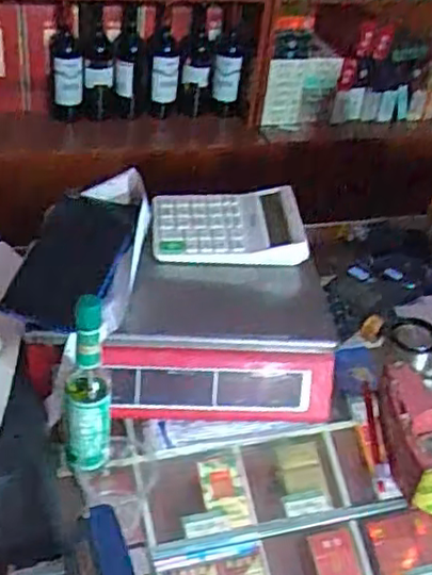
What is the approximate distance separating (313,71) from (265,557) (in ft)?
4.621

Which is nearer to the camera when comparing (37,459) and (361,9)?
(37,459)

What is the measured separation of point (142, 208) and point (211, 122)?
4.088 feet

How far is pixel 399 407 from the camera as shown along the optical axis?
0.726m

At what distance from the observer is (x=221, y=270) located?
0.760 meters

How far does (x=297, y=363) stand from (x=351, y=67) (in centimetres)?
141.6

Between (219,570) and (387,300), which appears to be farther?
(387,300)

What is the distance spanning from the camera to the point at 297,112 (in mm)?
1947

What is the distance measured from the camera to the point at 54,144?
189.9 centimetres

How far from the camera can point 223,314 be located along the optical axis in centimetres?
82.3

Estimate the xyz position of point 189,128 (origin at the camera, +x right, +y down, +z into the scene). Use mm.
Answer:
(-70, -414, 1874)

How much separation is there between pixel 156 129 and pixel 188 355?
1.294m

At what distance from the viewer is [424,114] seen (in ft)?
6.779

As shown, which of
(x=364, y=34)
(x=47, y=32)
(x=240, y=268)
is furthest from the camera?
(x=364, y=34)

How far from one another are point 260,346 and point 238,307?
144 millimetres

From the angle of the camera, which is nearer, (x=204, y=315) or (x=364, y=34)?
(x=204, y=315)

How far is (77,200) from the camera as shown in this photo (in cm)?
72.2

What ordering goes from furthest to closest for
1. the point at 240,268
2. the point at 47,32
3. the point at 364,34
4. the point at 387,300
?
the point at 364,34 → the point at 47,32 → the point at 387,300 → the point at 240,268

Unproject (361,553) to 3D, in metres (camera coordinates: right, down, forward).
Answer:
(0.174, 0.319, 0.850)

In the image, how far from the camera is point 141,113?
6.177ft

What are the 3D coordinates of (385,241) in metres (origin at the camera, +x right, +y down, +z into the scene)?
(0.234, -0.064, 0.995)

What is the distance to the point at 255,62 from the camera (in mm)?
1853

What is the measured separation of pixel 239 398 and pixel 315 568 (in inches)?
10.97
